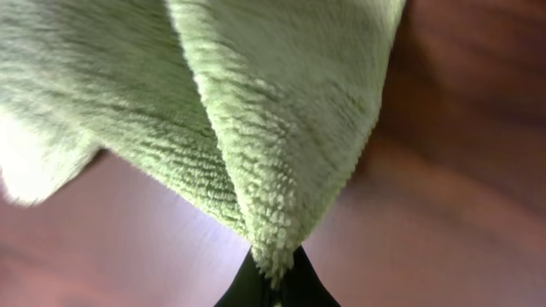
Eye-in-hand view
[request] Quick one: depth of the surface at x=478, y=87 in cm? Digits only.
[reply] 9.4
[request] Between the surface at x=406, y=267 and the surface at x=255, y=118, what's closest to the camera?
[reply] surface at x=255, y=118
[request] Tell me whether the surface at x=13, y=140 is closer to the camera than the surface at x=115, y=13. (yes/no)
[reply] No.
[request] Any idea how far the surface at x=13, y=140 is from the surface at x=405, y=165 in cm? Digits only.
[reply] 23.6
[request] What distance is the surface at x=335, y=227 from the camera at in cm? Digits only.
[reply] 12.8
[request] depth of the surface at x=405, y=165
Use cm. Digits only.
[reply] 11.0
